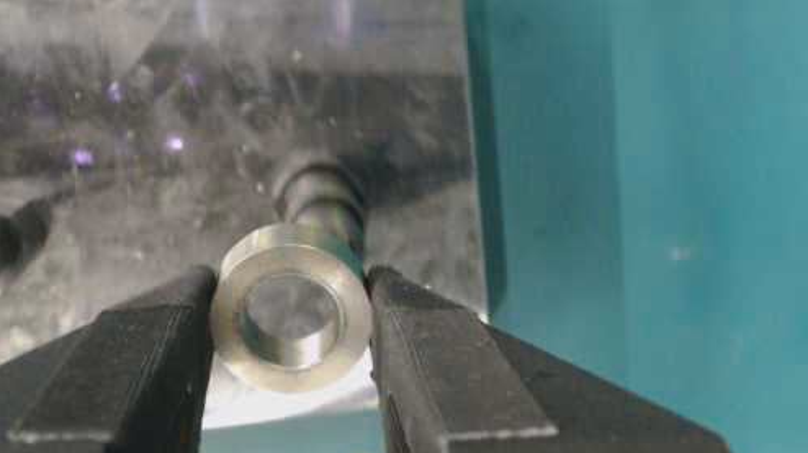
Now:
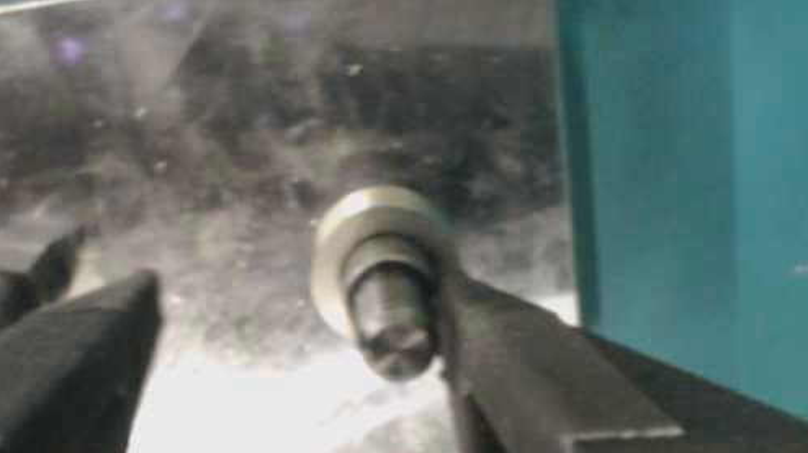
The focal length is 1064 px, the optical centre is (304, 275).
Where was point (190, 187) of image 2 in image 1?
[154, 153]
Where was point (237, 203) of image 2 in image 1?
[195, 169]
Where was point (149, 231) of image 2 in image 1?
[118, 192]
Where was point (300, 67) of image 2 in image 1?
[250, 53]
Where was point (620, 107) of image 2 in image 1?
[521, 107]
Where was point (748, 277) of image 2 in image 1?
[631, 259]
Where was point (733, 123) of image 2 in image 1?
[616, 124]
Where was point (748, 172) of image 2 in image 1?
[629, 166]
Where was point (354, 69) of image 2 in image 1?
[296, 56]
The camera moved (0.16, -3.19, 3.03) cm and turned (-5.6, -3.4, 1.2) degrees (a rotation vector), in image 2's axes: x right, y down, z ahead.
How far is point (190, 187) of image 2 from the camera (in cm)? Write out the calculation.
Match in image 1: (154, 153)
Lens distortion: small
Corrected for the turn = (154, 153) rotated by (5.6, 3.4, -1.2) degrees = (212, 50)
Parallax in y = 50 - 187 = -137 px
Pixels from centre = 50 - 275 = -225 px
Depth = (focal length * move down - pixels from centre * move ahead) / parallax = (1064 * (-3.19) - (-225) * 3.03) / (-137) = (-3394.16 - (-681.75)) / (-137) = -2712.41 / (-137) = 19.8 cm
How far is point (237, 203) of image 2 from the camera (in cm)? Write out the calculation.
Match in image 1: (195, 169)
Lens distortion: small
Corrected for the turn = (195, 169) rotated by (5.6, 3.4, -1.2) degrees = (254, 65)
Parallax in y = 65 - 203 = -138 px
Pixels from centre = 65 - 275 = -210 px
Depth = (focal length * move down - pixels from centre * move ahead) / parallax = (1064 * (-3.19) - (-210) * 3.03) / (-138) = (-3394.16 - (-636.3)) / (-138) = -2757.86 / (-138) = 20.0 cm
